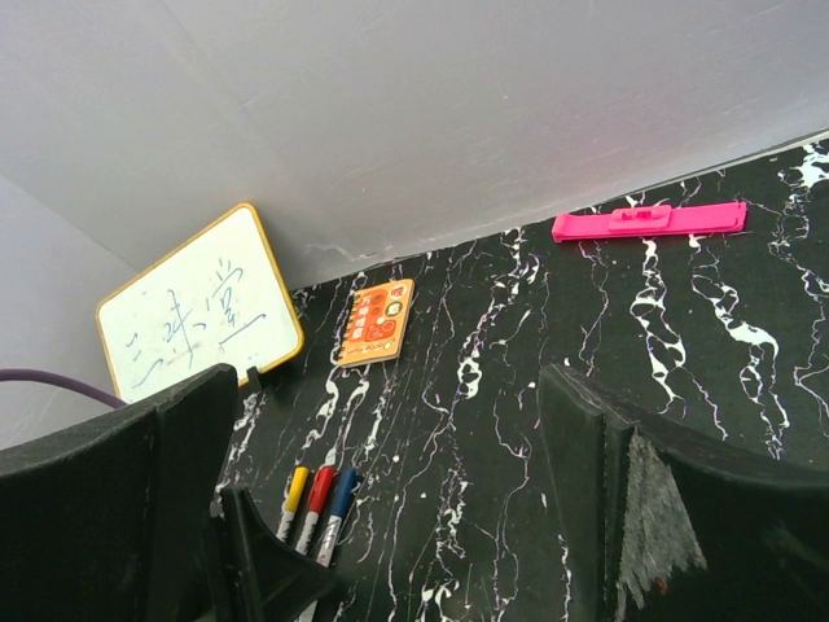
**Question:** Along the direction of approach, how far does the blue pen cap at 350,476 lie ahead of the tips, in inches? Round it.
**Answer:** 4 inches

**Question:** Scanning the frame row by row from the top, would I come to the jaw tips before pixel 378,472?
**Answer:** yes

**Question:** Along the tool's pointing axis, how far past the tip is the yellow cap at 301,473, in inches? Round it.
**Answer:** 5 inches

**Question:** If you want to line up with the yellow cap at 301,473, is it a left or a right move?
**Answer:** left

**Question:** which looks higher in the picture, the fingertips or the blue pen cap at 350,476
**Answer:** the fingertips

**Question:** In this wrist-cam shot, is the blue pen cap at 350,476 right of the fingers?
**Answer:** no

